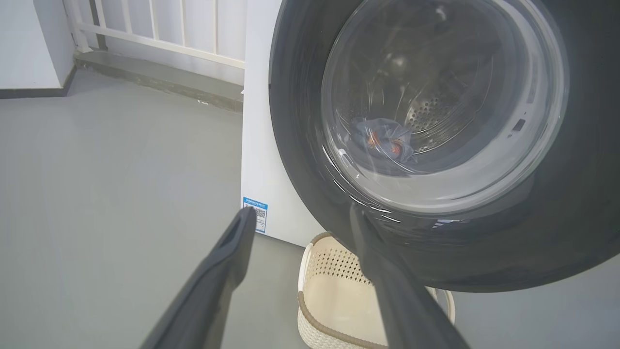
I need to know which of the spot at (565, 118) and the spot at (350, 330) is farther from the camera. the spot at (350, 330)
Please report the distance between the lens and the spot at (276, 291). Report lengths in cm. 49.9 centimeters
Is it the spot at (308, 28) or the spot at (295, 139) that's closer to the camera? the spot at (308, 28)
